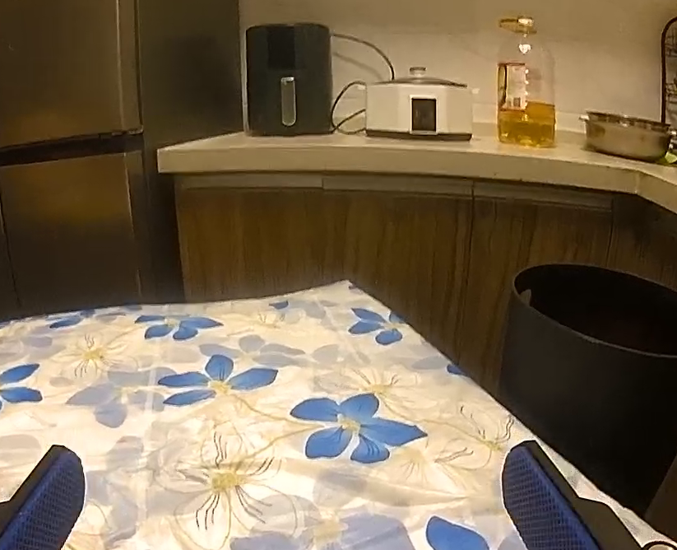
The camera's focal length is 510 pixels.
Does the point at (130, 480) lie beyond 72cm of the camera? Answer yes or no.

No.

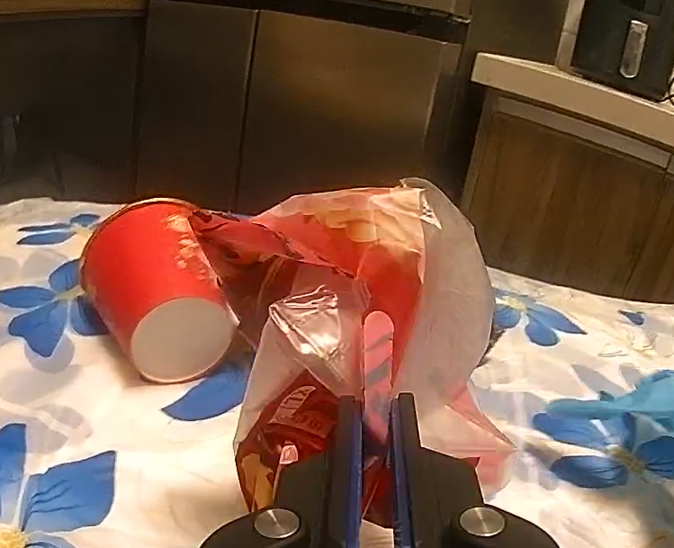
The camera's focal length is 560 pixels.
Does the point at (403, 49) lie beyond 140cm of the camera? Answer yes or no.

No.

